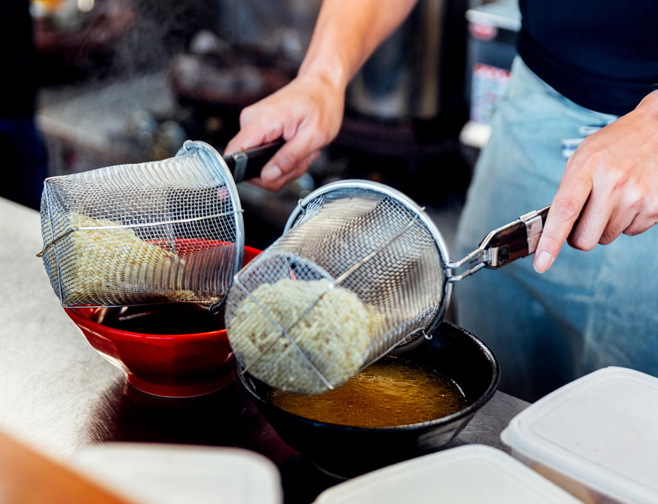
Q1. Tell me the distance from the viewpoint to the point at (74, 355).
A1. 0.978 m

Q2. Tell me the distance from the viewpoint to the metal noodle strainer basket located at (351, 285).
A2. 0.819 m

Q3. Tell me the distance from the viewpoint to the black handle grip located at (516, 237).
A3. 0.855 m

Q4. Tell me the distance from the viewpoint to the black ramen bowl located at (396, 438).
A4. 0.760 m

